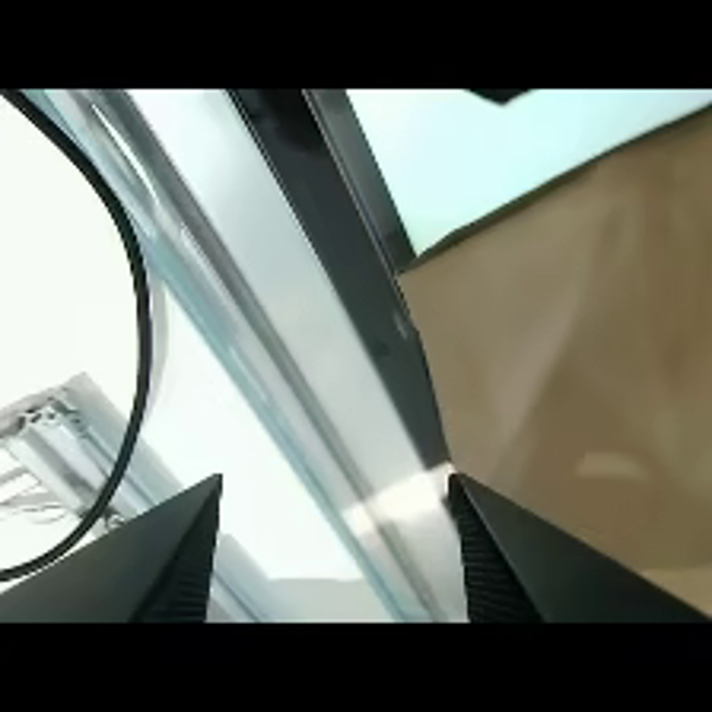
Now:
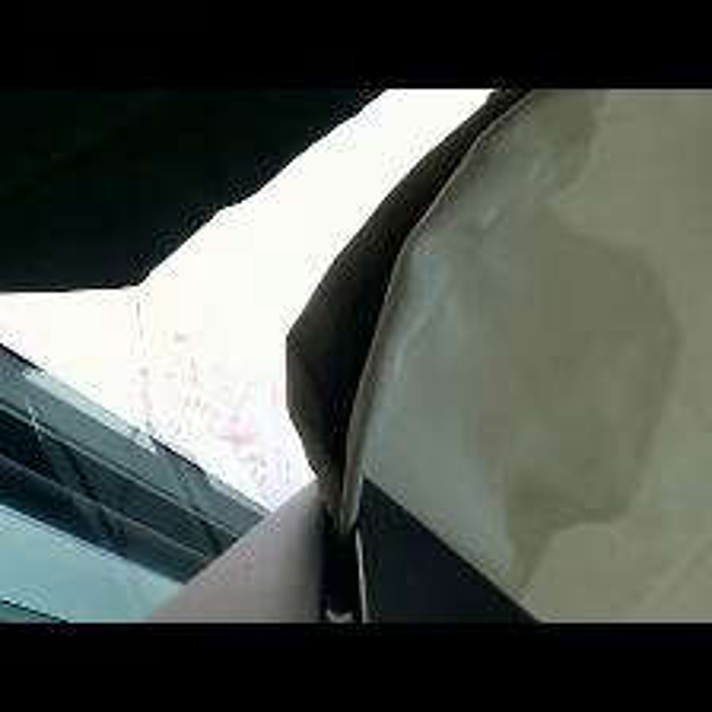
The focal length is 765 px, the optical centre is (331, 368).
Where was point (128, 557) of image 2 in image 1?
[357, 334]
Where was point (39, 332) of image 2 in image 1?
[389, 121]
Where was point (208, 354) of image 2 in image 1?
[480, 189]
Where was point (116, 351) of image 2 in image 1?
[426, 158]
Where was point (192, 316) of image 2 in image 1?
[484, 153]
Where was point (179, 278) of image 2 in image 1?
[490, 119]
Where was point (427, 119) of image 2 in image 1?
out of view
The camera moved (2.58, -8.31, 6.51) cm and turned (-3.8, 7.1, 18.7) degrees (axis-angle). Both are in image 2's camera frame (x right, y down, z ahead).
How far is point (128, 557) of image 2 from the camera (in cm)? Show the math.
Match in image 1: (357, 334)
Lens distortion: small
Without the rotation = (357, 334) rotated by (3.8, -7.1, -18.7) degrees = (243, 292)
Parallax in y = 292 - 557 = -265 px
Pixels from centre = 292 - 368 = -76 px
Depth = (focal length · move down - pixels from centre · move ahead) / parallax = (765 · (-8.31) - (-76) · 6.51) / (-265) = (-6357.15 - (-494.76)) / (-265) = -5862.39 / (-265) = 22.1 cm
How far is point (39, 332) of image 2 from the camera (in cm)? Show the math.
Match in image 1: (389, 121)
Lens distortion: small
Without the rotation = (389, 121) rotated by (3.8, -7.1, -18.7) degrees = (203, 73)
Parallax in y = 73 - 332 = -259 px
Pixels from centre = 73 - 368 = -295 px
Depth = (focal length · move down - pixels from centre · move ahead) / parallax = (765 · (-8.31) - (-295) · 6.51) / (-259) = (-6357.15 - (-1920.45)) / (-259) = -4436.7 / (-259) = 17.1 cm
